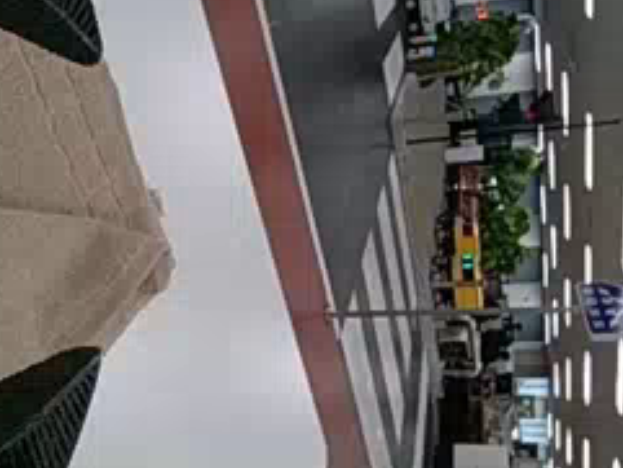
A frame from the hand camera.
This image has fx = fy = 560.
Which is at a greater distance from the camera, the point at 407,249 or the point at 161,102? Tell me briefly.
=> the point at 407,249
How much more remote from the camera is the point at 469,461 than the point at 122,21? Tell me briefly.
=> Approximately 779.3 centimeters.
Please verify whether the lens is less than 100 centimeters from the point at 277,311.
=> Yes
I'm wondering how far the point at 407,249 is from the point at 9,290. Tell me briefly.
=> Estimated: 701.9 centimeters.
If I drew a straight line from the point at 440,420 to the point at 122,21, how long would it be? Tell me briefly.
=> About 940.5 centimeters apart.
